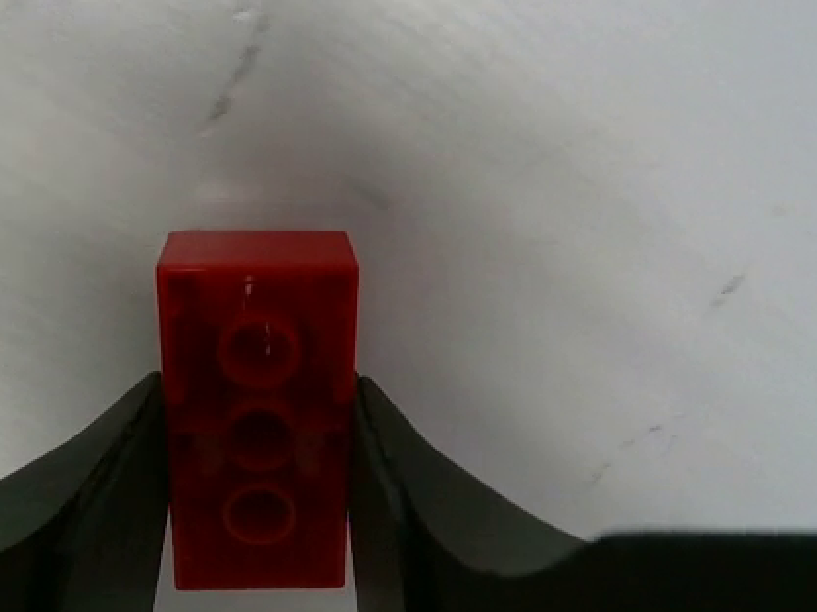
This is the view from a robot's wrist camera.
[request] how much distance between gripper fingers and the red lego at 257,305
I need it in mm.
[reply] ~32 millimeters
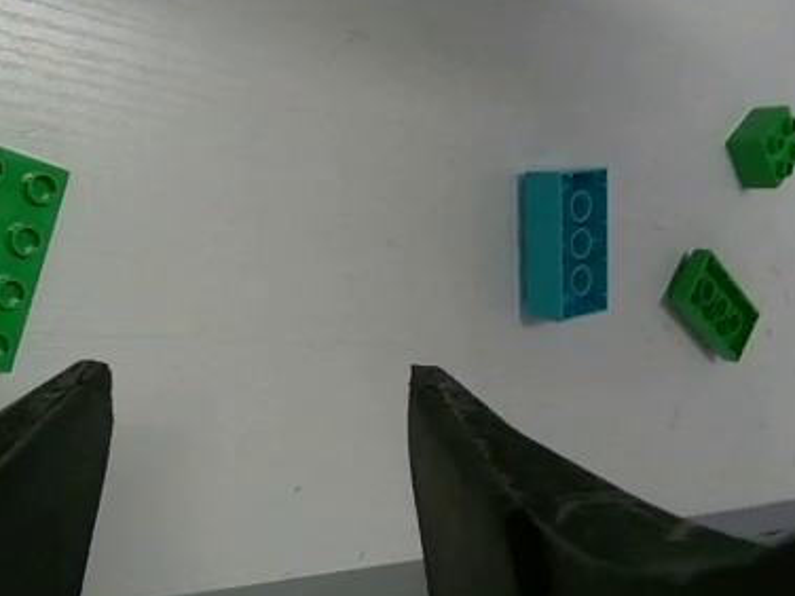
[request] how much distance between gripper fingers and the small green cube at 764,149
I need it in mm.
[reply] ~386 millimeters
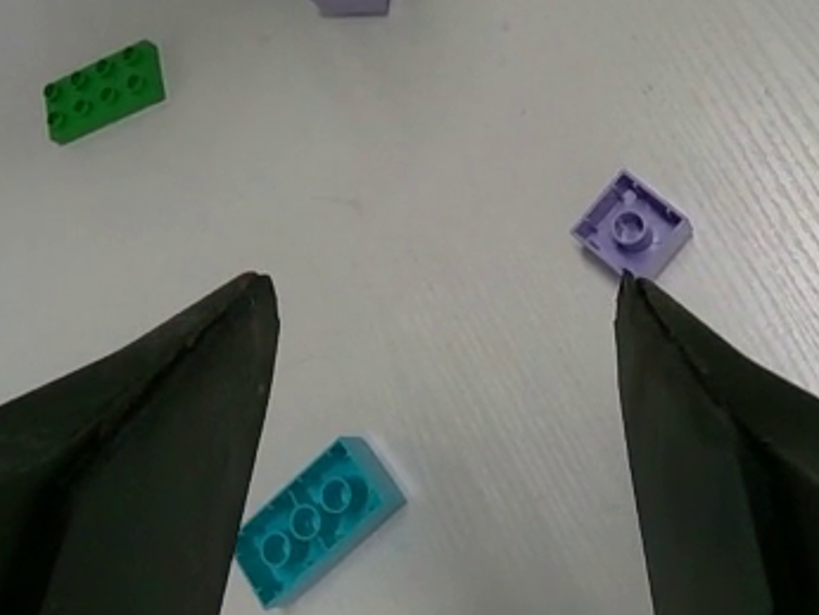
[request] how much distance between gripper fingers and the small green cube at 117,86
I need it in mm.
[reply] ~362 millimeters
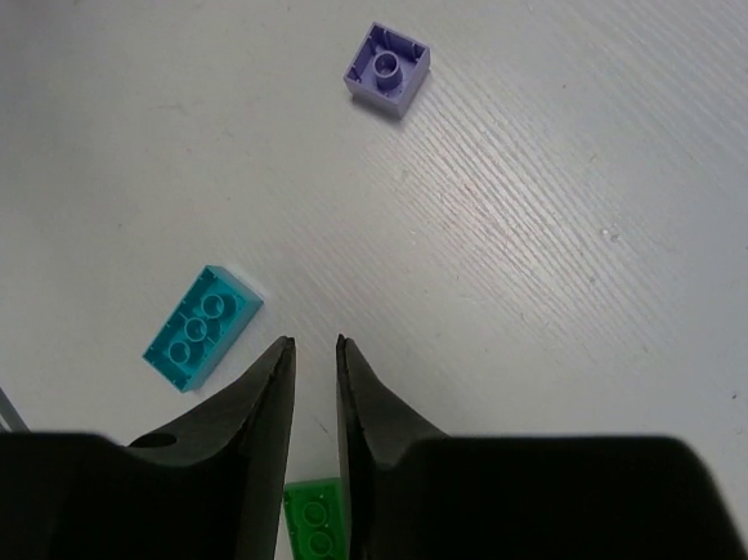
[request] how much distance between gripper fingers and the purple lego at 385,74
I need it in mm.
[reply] ~176 millimeters
